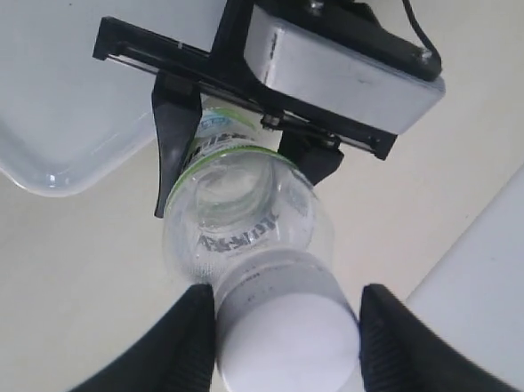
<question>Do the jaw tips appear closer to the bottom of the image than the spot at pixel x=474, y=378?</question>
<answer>no</answer>
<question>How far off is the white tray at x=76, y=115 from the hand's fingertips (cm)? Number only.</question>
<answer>23.6</answer>
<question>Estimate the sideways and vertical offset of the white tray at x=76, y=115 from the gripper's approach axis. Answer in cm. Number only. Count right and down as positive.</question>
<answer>(-13.6, -2.2)</answer>
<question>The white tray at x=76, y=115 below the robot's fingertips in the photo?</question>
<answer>no</answer>
